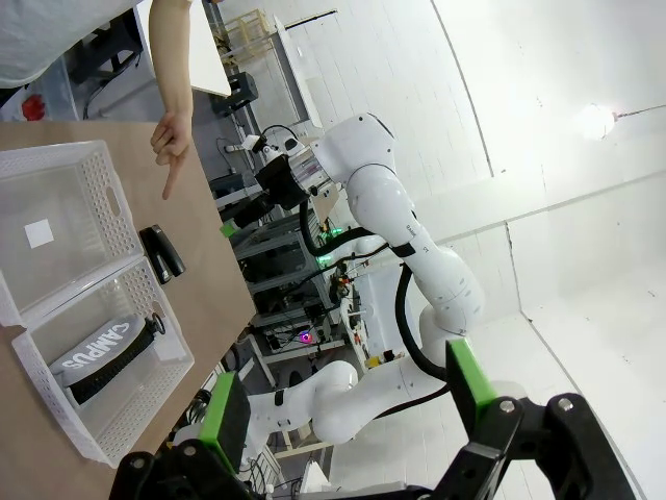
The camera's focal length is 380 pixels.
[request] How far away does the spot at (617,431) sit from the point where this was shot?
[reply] 2.19 m
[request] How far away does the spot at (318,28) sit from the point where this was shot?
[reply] 3.53 m
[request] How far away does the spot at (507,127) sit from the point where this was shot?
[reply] 3.59 m
